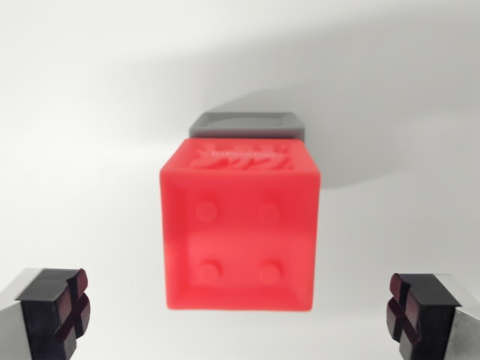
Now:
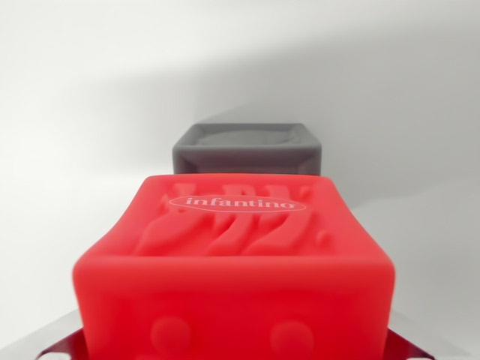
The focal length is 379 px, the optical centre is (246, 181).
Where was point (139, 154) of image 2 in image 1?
[158, 137]
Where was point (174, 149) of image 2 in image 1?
[190, 129]
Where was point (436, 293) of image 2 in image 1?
[404, 256]
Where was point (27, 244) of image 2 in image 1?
[63, 212]
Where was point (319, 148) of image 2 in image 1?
[302, 128]
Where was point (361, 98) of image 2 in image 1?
[341, 92]
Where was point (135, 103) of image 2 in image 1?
[155, 95]
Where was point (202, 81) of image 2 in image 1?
[210, 76]
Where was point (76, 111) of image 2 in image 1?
[107, 100]
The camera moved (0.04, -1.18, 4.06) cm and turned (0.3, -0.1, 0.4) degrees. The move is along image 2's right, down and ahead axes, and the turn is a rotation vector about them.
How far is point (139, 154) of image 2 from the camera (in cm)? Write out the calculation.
Match in image 1: (158, 137)
Lens distortion: small
With the camera's turn undone = (158, 137) rotated by (-0.3, 0.1, -0.4) degrees = (158, 140)
Shift in x = 158 − 139 = 19 px
Pixels from centre = 158 − 246 = -88 px
Depth = (focal length × move right − pixels from centre × move ahead) / shift = (379 × 0.04 − (-88) × 4.06) / 19 = (15.16 − (-357.28)) / 19 = 372.44 / 19 = 19.6 cm
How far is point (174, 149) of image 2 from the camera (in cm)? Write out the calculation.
Match in image 1: (190, 129)
Lens distortion: small
With the camera's turn undone = (190, 129) rotated by (-0.3, 0.1, -0.4) degrees = (190, 131)
Shift in y = 131 − 149 = -18 px
Pixels from centre = 131 − 181 = -50 px
Depth = (focal length × move down − pixels from centre × move ahead) / shift = (379 × (-1.18) − (-50) × 4.06) / (-18) = (-447.22 − (-203)) / (-18) = -244.22 / (-18) = 13.6 cm
